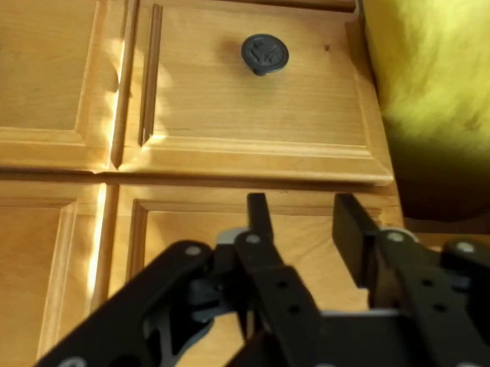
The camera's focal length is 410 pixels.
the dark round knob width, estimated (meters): 0.030
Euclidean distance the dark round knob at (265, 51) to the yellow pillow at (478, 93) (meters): 0.140
